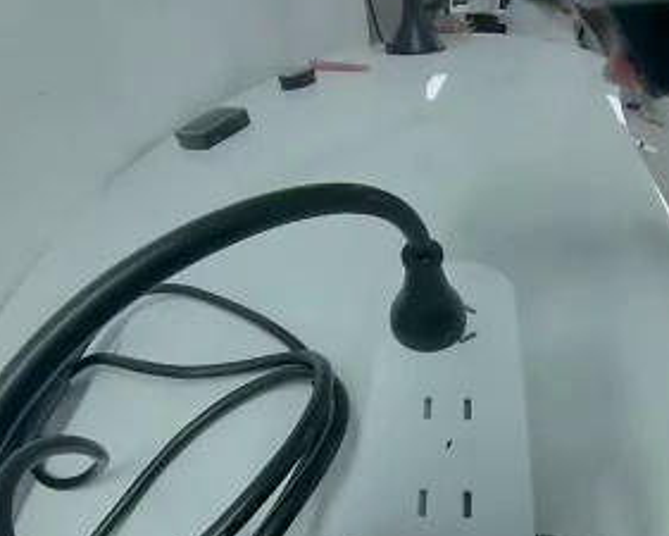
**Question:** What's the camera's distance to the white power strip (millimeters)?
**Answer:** 98

